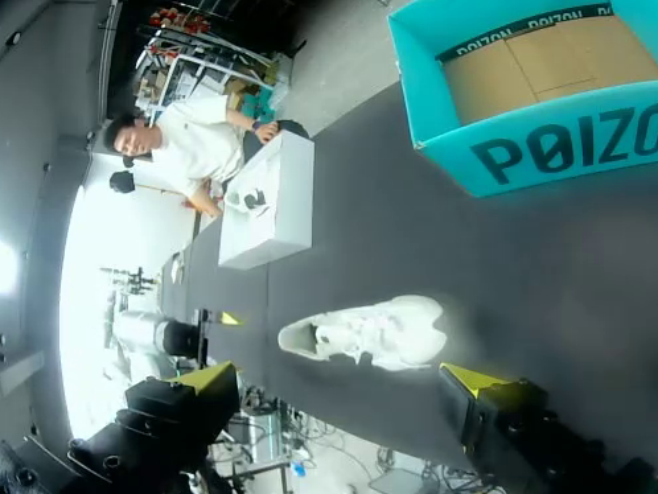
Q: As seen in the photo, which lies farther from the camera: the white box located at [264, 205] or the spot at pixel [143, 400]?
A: the white box located at [264, 205]
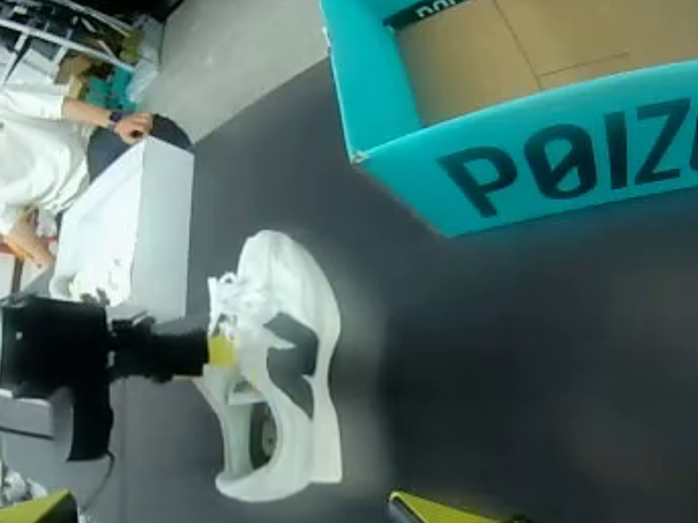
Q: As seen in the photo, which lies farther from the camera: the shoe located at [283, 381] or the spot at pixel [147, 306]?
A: the spot at pixel [147, 306]
